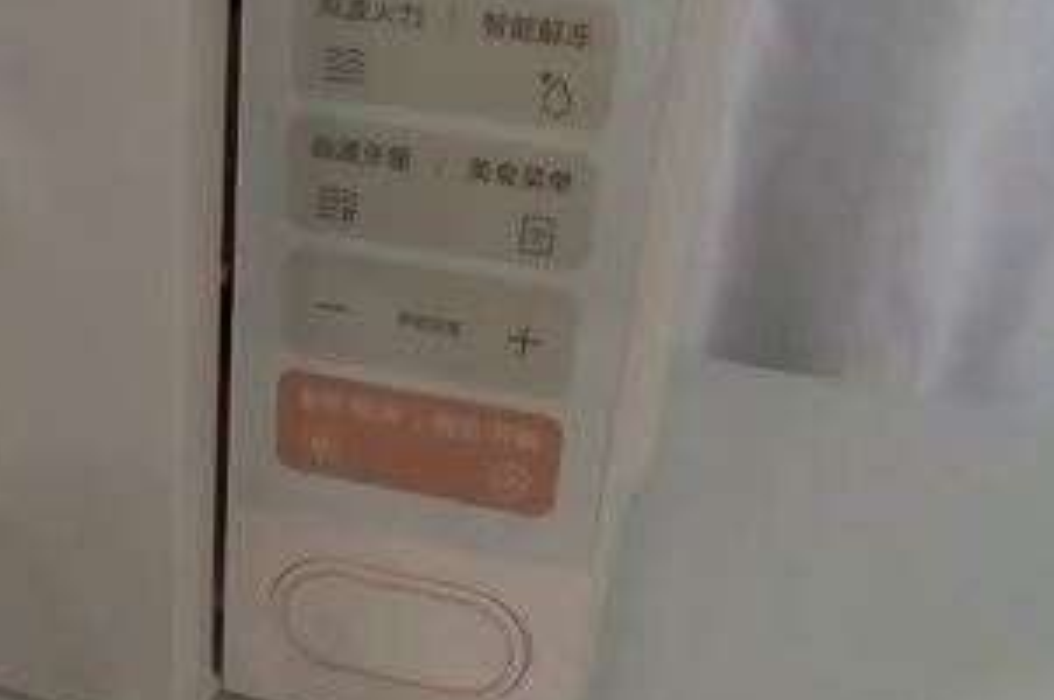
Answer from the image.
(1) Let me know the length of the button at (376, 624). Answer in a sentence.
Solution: The true length of the button at (376, 624), not its pixel size, is 5.7 cm.
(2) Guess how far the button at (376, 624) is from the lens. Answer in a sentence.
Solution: The z-distance from the camera to the button at (376, 624) is 30.2 cm.
